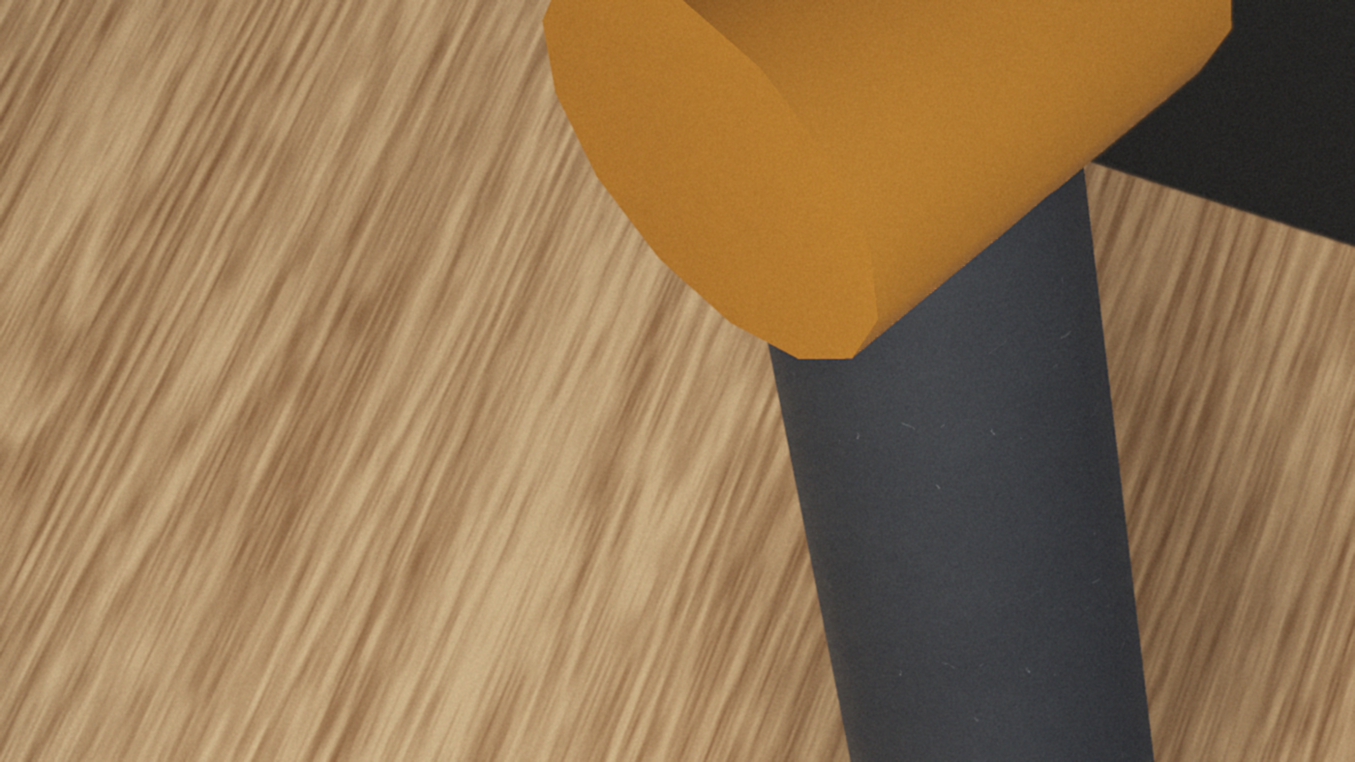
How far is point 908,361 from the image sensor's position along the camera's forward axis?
91.2 centimetres

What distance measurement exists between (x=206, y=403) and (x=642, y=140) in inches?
20.26

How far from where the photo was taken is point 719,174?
870mm

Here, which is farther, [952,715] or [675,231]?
[952,715]

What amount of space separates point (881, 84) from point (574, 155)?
598mm

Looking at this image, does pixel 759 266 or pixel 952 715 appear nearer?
pixel 759 266

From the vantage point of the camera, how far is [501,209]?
1.421 metres

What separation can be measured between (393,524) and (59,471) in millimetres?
100

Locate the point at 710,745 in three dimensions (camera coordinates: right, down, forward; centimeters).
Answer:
(1.0, 10.5, 133.0)

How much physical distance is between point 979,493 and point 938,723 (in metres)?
0.077

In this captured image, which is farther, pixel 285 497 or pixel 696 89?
pixel 285 497

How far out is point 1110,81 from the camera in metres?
0.872

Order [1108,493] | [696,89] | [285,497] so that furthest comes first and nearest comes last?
[285,497], [1108,493], [696,89]

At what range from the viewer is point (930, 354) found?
2.983 feet

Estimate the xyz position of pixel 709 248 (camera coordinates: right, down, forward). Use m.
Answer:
(0.006, -0.026, 0.893)

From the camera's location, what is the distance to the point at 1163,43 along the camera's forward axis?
2.885ft

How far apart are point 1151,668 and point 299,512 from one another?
254 millimetres

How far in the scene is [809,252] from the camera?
86.2 centimetres

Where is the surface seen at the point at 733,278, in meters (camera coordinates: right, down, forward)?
(0.011, -0.020, 0.893)

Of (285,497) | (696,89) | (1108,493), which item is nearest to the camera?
(696,89)

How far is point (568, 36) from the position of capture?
2.896 feet

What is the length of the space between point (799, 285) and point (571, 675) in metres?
0.480

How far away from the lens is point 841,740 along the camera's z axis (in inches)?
52.46
